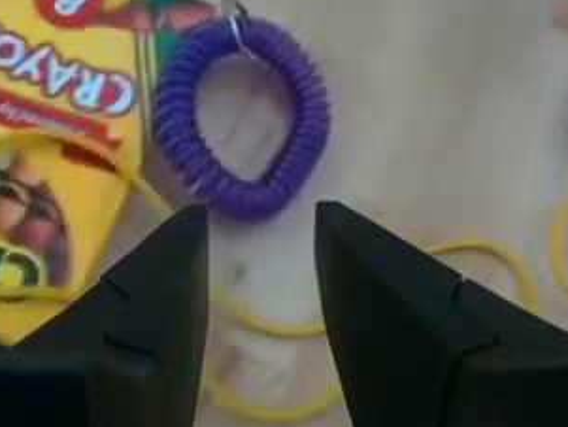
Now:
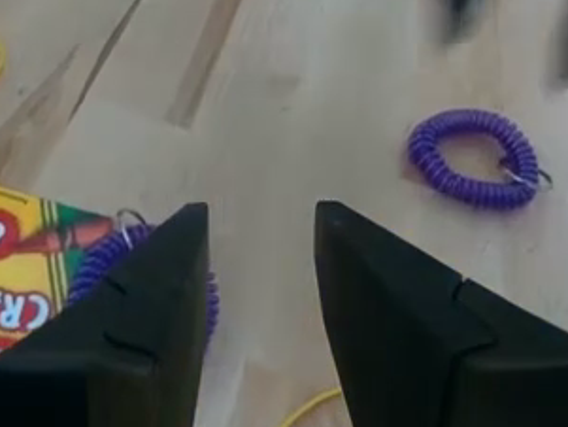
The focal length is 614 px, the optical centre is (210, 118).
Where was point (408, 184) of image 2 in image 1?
[561, 34]
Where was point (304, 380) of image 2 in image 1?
[423, 225]
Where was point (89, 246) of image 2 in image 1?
[185, 33]
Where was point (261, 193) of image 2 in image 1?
[385, 12]
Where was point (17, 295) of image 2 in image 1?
[97, 72]
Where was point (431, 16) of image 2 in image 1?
out of view
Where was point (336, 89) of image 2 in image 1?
out of view
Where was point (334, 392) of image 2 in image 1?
[449, 243]
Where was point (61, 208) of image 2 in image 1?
out of view
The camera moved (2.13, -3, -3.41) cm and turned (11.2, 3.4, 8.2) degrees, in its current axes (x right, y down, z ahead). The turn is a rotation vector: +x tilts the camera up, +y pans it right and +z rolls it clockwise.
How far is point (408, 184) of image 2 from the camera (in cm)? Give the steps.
In image 1: (561, 34)
Lens distortion: small
With the camera's turn undone = (561, 34) rotated by (-11.2, -3.4, -8.2) degrees = (503, 110)
Parallax in x = 503 - 408 = 95 px
Pixels from centre = 503 - 210 = 293 px
Depth = (focal length * move right - pixels from centre * move ahead) / parallax = (614 * 2.13 - 293 * (-3.41)) / 95 = (1307.82 - (-999.13)) / 95 = 2306.95 / 95 = 24.3 cm
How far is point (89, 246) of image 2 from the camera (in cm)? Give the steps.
In image 1: (185, 33)
Lens distortion: small
With the camera's turn undone = (185, 33) rotated by (-11.2, -3.4, -8.2) degrees = (145, 160)
Parallax in y = 160 - 246 = -86 px
Pixels from centre = 160 - 118 = 42 px
Depth = (focal length * move down - pixels from centre * move ahead) / parallax = (614 * (-3) - 42 * (-3.41)) / (-86) = (-1842 - (-143.22)) / (-86) = -1698.78 / (-86) = 19.8 cm
